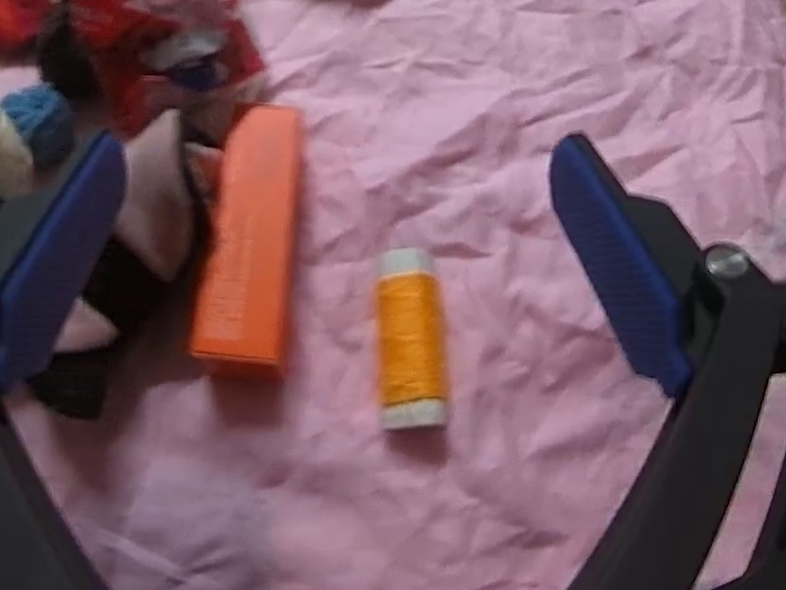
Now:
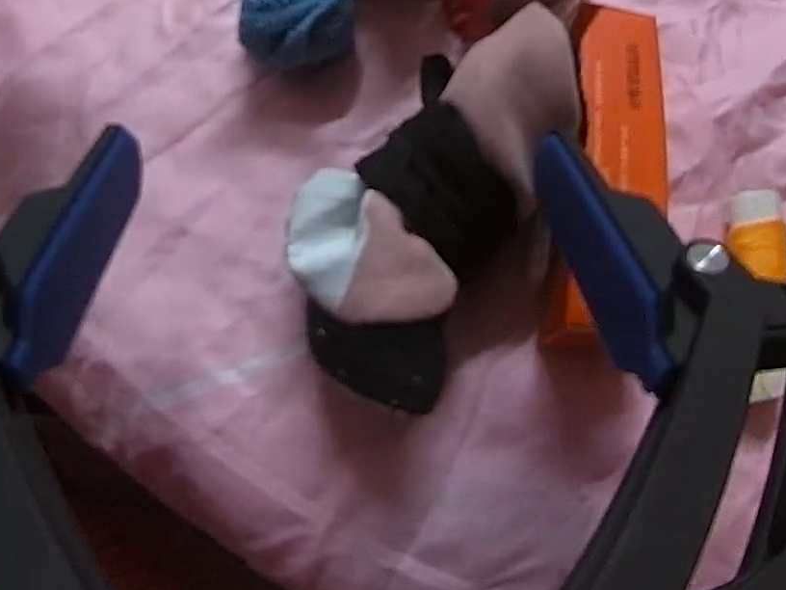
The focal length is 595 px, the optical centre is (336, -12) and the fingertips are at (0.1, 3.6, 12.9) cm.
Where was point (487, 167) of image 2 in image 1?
[119, 236]
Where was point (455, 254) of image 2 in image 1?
[105, 298]
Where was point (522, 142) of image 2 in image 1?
[144, 222]
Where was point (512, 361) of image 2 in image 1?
[189, 385]
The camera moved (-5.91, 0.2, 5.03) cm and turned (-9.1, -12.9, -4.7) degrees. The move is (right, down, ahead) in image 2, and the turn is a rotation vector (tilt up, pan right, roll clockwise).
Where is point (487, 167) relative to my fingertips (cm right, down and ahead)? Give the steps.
Same point in image 1: (119, 236)
Lens distortion: too large to triangulate
Depth: about 11.4 cm
Right of the camera: about 3.1 cm
Down from the camera: about 3.6 cm
Offset = (right, down, depth) - fingertips = (3.1, 3.6, 11.4) - (0.1, 3.6, 12.9) = (3.0, 0.0, -1.5) cm
Would closing now pinch that exact spot? maybe
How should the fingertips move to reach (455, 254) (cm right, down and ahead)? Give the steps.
Same point in image 1: (105, 298)
Lens distortion: too large to triangulate
Depth: about 11.1 cm
Right of the camera: about 2.4 cm
Down from the camera: about 5.4 cm
Offset = (right, down, depth) - fingertips = (2.4, 5.4, 11.1) - (0.1, 3.6, 12.9) = (2.3, 1.8, -1.8) cm
Would closing now pinch that exact spot? maybe
